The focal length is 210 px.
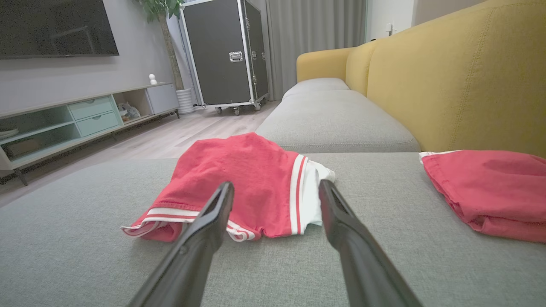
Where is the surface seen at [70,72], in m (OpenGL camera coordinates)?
(-2.000, 0.966, -1.979)

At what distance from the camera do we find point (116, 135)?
8.201 ft

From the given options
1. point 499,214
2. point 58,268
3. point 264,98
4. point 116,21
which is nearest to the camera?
point 499,214

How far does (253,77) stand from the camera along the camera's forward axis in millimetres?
2647

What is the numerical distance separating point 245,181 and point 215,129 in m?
2.144

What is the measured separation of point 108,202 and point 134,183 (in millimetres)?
65

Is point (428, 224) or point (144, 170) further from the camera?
point (144, 170)

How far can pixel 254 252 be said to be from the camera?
0.760 feet

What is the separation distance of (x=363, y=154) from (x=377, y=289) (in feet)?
1.432

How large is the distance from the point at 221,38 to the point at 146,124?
1.568 metres

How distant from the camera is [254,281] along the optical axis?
20.3 centimetres

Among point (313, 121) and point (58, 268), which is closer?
point (58, 268)

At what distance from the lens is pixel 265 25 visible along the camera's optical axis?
328.1cm

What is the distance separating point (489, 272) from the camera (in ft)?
0.605

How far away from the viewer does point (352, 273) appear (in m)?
0.067

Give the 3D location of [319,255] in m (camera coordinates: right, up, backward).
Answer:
(0.048, -0.090, -0.220)

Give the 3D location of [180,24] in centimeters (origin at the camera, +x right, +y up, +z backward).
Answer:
(-153.3, 241.1, -341.0)

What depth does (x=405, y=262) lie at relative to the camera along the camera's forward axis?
20.3 centimetres

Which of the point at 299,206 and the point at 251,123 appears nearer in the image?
the point at 299,206

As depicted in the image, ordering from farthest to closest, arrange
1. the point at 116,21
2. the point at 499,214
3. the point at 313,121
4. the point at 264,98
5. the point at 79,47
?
the point at 264,98 > the point at 116,21 > the point at 79,47 > the point at 313,121 > the point at 499,214

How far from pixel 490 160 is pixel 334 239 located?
32.5 centimetres

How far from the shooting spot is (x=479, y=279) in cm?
18.1

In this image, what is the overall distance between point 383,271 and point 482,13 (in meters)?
0.705
